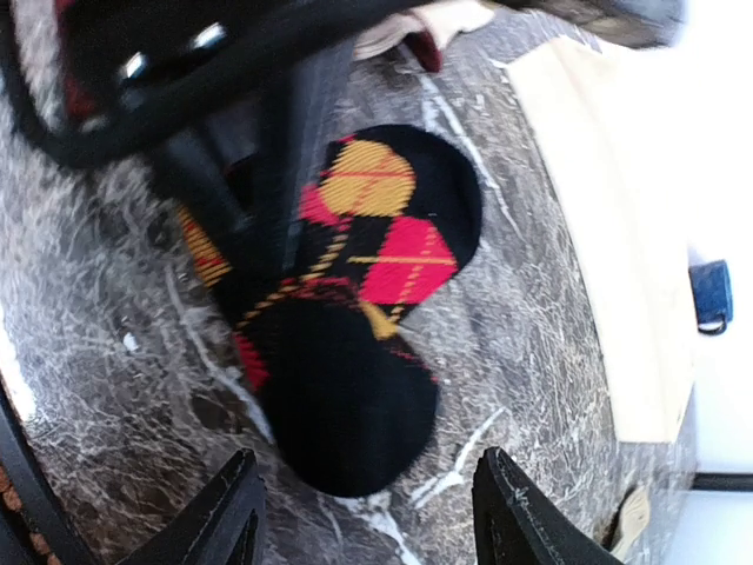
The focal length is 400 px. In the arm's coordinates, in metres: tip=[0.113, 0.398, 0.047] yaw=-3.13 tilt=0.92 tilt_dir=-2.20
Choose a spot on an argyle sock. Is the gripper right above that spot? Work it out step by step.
Argyle sock: at (391, 217)
Going straight down, the gripper lands at: (367, 487)
Error right in the image ≈ 0.032 m
Error up in the image ≈ 0.089 m
Image right, in the arm's axes = (cos(yaw), sin(yaw)) = (cos(-3.13), sin(-3.13)) = (-1.000, -0.012)
Image up, in the arm's axes = (-sin(yaw), cos(yaw)) = (0.012, -1.000)
Move = error right · image right + error up · image up = 0.032 · (-1.000, -0.012) + 0.089 · (0.012, -1.000) = (-0.031, -0.089) m
New position = tip + move = (0.113, 0.398) + (-0.031, -0.089) = (0.082, 0.309) m
Distance to move = √((-0.031)² + (-0.089)²) = 0.094 m
Lined up (within 0.02 m)? 0.094 ≥ 0.02, so no
